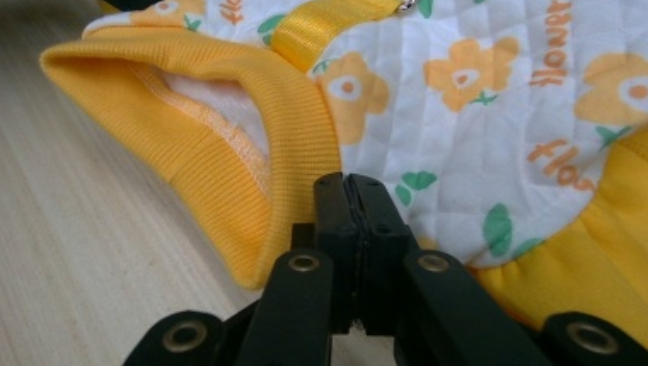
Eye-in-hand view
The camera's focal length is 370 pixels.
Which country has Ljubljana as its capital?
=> Slovenia
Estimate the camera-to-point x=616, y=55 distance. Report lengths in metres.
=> 0.089 meters
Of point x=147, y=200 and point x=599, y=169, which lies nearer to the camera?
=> point x=599, y=169
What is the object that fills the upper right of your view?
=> It is a white quilted garment with a flower print and yellow trim.
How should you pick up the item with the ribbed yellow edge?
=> Pinch the ribbed edge and lift gently
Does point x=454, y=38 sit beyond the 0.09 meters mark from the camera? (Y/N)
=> Y
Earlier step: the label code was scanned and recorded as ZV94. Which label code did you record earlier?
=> The label code I recorded was ZV94.
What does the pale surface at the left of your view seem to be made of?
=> Wood or wood-look laminate
